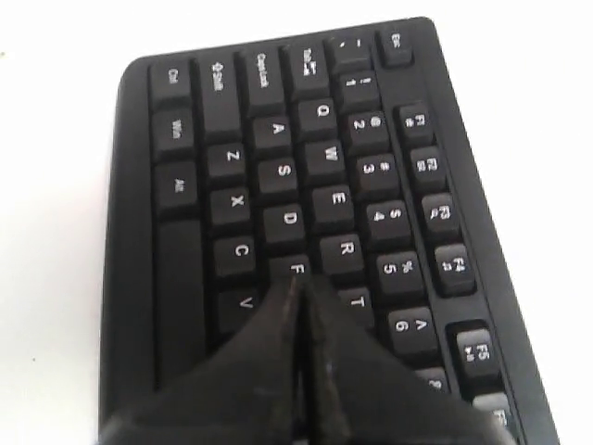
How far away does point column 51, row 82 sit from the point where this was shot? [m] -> 0.214 meters
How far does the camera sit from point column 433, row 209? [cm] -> 16.7 centimeters
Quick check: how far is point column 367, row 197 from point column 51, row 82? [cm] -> 15.7 centimeters
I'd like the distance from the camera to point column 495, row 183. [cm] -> 19.1 centimeters
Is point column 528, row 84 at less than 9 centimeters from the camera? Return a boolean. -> False
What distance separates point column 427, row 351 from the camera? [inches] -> 5.9 inches
